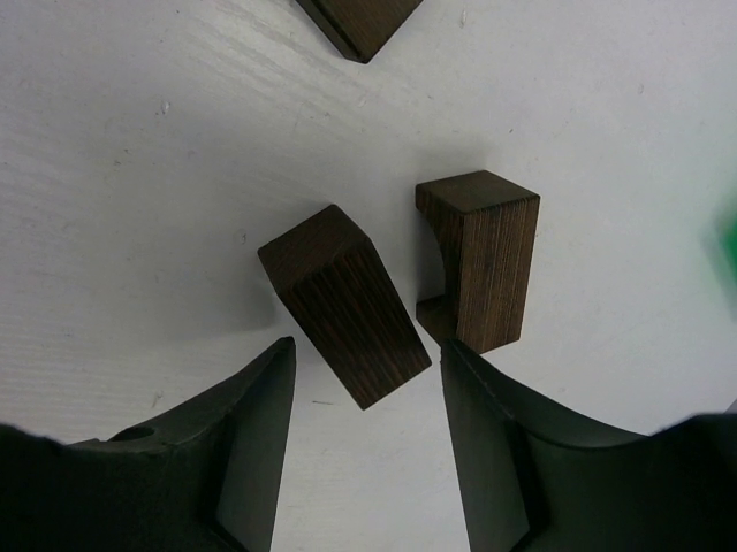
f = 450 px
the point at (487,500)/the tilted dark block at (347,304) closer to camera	the point at (487,500)
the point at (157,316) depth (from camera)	13.8 centimetres
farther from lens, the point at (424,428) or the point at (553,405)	the point at (424,428)
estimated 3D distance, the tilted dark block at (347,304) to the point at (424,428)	11.7 centimetres
